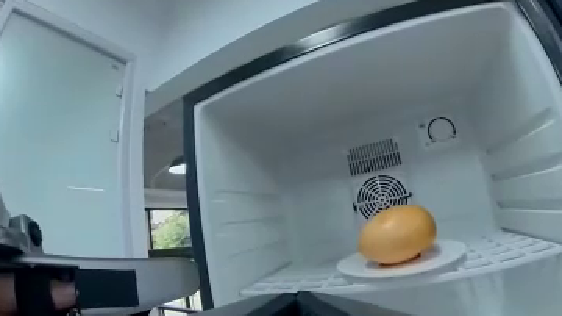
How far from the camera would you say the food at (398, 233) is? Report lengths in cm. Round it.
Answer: It's roughly 24cm from the lens.
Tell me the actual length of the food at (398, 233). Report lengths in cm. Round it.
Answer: My estimate is 9cm.
